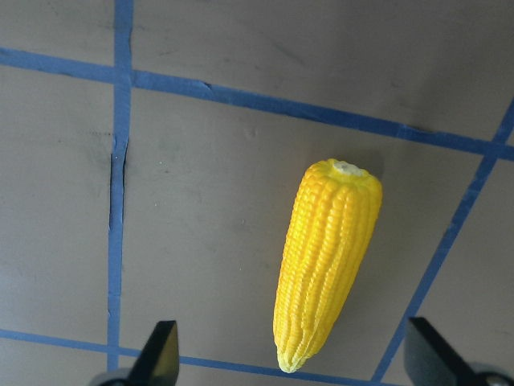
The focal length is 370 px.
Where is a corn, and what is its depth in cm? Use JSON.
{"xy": [338, 201], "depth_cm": 21.1}
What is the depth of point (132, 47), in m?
0.215
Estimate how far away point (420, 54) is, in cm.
21.7
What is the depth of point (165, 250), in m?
0.279
